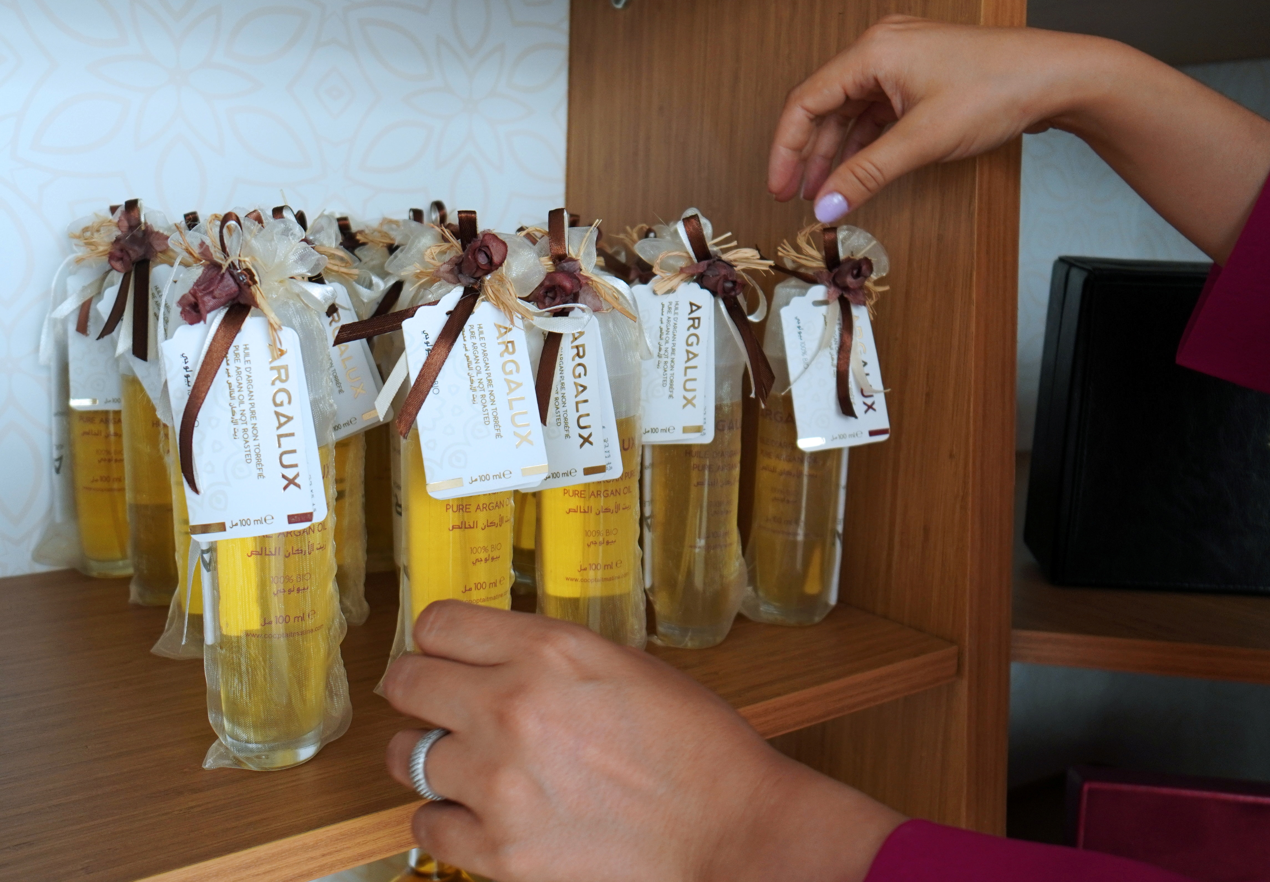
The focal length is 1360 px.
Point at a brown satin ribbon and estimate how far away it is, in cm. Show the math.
Location: (442, 338)
Endpoints: (407, 435), (475, 214)
Apparent size = sqrt((475 - 407)^2 + (435 - 214)^2) = 231 px
True size: about 7.4 cm
Depth = focal length * true size / apparent size = 1360 * 7.4 / 231 = 43.6 cm
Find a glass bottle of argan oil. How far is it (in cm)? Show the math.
Location: (791, 502)
Endpoints: (784, 281), (796, 624)
Apparent size = sqrt((796 - 784)^2 + (624 - 281)^2) = 343 px
True size: about 14.7 cm
Depth = focal length * true size / apparent size = 1360 * 14.7 / 343 = 58.3 cm
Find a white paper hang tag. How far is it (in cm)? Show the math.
Location: (249, 435)
Endpoints: (224, 310), (267, 532)
Apparent size = sqrt((267 - 224)^2 + (532 - 310)^2) = 226 px
True size: about 6.8 cm
Depth = focal length * true size / apparent size = 1360 * 6.8 / 226 = 40.9 cm
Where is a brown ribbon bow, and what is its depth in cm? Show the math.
Location: (225, 333)
Endpoints: (189, 488), (235, 214)
Apparent size = sqrt((235 - 189)^2 + (488 - 214)^2) = 278 px
True size: about 8.3 cm
Depth = focal length * true size / apparent size = 1360 * 8.3 / 278 = 40.6 cm
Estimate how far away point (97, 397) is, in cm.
56.1
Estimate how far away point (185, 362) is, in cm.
40.9
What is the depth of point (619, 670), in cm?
39.0
